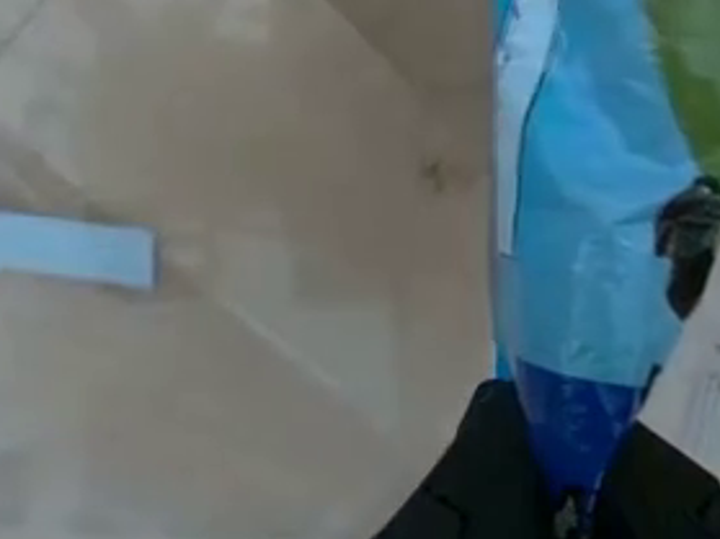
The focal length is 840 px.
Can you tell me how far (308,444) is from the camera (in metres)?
0.14

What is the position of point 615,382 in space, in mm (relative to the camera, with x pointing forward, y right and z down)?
(74, 23, 10)

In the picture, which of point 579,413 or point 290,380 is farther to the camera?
point 290,380

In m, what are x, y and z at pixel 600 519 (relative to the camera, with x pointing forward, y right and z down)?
(0.074, 0.022, 0.023)

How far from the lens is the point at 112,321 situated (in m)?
0.14

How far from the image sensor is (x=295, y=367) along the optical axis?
138 millimetres

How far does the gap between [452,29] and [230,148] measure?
0.04m

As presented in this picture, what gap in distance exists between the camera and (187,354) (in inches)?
5.39

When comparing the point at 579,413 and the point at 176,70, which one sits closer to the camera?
the point at 579,413

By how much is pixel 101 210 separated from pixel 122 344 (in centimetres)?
2.2

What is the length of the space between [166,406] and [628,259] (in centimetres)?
9.1

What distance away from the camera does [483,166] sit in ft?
0.42

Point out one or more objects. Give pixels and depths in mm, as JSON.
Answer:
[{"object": "bright blue foil-wrapped granola bar", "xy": [612, 140], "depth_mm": 70}]

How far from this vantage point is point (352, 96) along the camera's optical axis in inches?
4.88

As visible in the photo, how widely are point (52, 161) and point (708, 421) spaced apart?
0.12m

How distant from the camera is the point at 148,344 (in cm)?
13.6

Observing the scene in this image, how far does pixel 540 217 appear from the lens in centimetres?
7.4
